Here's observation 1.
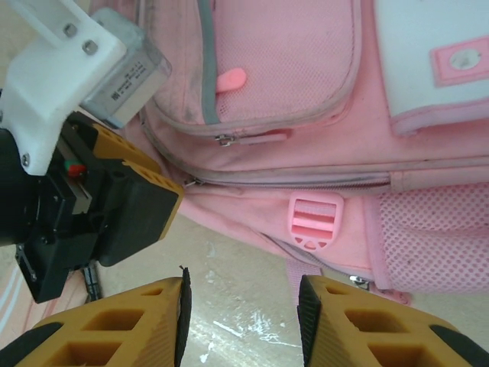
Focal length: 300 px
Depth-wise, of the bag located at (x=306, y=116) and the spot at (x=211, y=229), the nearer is the bag located at (x=306, y=116).
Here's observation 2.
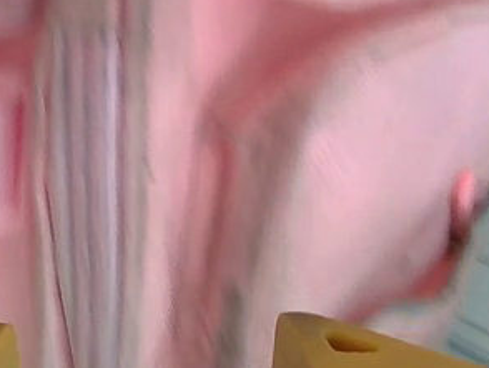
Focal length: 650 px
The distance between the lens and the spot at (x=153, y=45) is 11.5 cm.
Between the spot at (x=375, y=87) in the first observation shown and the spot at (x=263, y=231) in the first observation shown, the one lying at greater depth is the spot at (x=263, y=231) in the first observation shown.
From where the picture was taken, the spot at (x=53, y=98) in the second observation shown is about 11.4 cm away.
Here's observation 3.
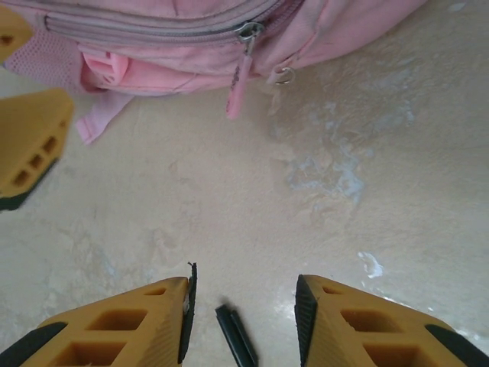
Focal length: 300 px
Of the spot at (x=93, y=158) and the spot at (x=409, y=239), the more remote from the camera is the spot at (x=93, y=158).
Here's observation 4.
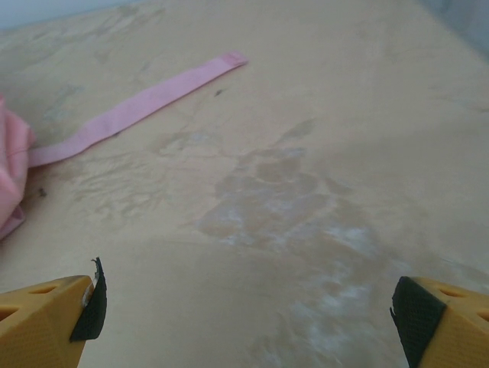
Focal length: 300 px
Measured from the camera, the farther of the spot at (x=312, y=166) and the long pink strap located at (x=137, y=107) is the long pink strap located at (x=137, y=107).
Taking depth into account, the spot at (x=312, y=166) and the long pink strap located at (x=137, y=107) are 16.7 cm apart.
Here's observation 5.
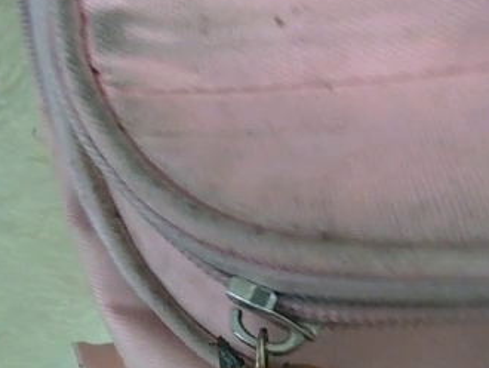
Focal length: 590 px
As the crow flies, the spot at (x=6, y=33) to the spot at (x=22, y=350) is 12.2 cm.
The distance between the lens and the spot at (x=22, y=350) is 22.1 cm.
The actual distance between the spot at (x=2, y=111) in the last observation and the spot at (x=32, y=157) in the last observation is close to 2.3 cm.
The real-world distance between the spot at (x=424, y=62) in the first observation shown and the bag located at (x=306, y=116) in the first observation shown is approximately 6.7 cm.
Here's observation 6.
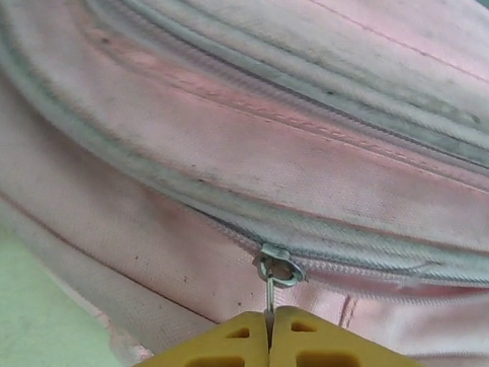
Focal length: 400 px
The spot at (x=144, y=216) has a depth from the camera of 14.2 cm.
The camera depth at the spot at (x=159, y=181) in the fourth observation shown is 21.7 cm.
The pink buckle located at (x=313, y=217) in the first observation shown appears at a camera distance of 18.7 cm.
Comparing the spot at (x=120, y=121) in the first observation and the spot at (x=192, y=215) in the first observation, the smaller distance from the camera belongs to the spot at (x=120, y=121) in the first observation.
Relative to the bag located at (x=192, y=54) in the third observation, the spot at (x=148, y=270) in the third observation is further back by 8.9 cm.
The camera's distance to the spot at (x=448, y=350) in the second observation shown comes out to 84.2 cm.
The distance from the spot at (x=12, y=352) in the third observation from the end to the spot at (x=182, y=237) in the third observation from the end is 12.5 cm.
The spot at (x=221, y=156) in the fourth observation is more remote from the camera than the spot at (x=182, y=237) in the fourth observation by 3.6 cm.
